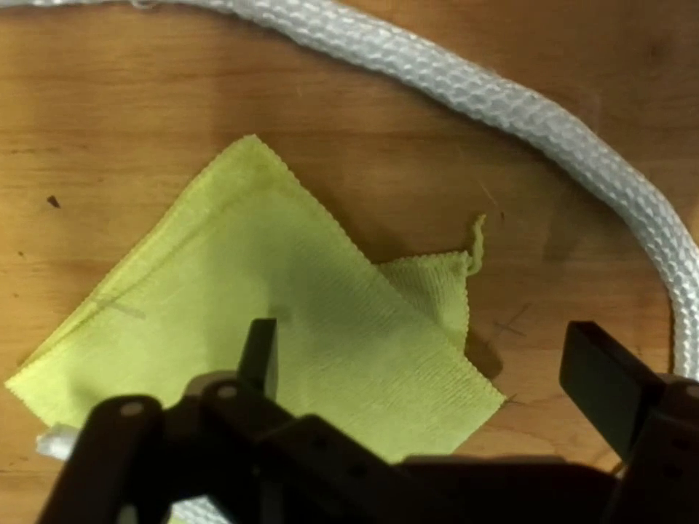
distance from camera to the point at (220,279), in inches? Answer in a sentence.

The camera sees the point at (220,279) at a depth of 7.0 in.

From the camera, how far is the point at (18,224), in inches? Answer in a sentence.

In camera coordinates, the point at (18,224) has a depth of 7.4 in.

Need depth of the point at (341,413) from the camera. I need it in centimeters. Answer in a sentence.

The distance from the camera to the point at (341,413) is 19.2 cm.

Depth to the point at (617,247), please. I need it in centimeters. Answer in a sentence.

The estimated depth of the point at (617,247) from the camera is 18.7 cm.

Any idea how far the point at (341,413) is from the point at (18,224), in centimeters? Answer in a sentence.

A straight line from the point at (341,413) to the point at (18,224) would be 13.5 cm long.

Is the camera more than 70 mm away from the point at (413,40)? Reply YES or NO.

YES

